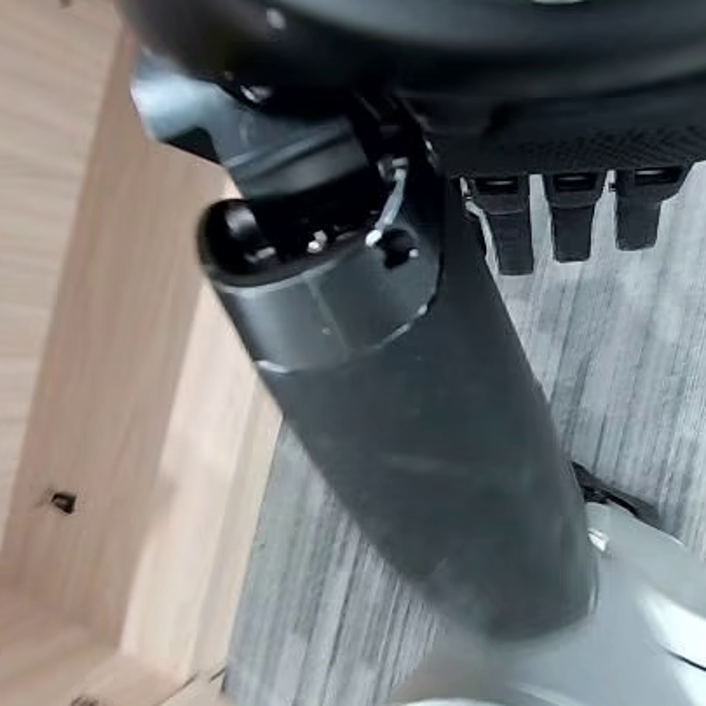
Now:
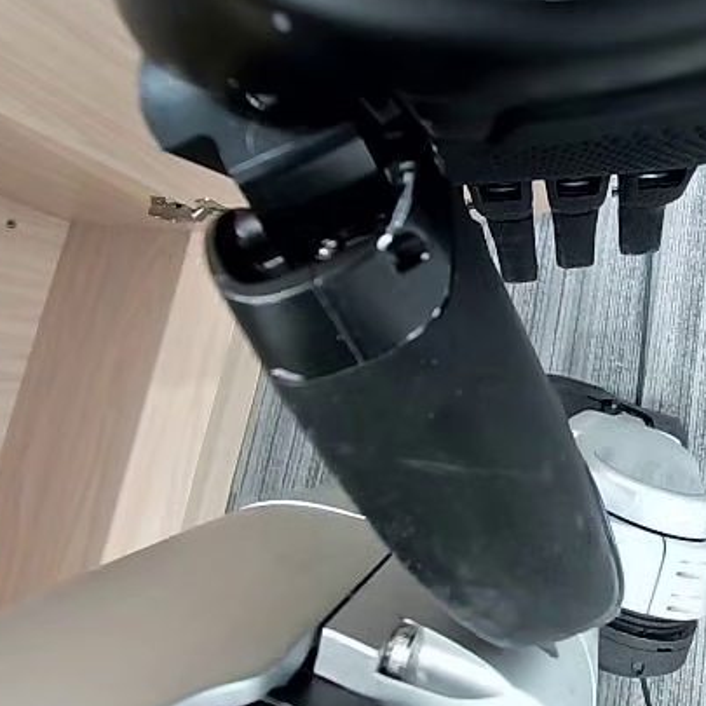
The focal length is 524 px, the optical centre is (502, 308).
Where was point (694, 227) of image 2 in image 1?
out of view
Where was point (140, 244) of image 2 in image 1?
hidden
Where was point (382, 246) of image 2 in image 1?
moved
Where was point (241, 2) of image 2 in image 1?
on the gripper
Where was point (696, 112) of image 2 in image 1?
on the gripper
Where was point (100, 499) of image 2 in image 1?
[187, 320]
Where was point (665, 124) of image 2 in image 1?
on the gripper
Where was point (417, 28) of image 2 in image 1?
on the gripper
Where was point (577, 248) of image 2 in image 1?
on the gripper
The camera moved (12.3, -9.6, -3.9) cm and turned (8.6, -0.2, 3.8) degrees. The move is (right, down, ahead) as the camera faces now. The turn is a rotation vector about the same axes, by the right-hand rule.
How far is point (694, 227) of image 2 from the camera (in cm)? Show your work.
Match in image 1: out of view, so can't triangulate
Depth: about 54.8 cm
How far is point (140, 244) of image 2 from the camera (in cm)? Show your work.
Match in image 1: hidden, so can't triangulate
Depth: about 64.7 cm
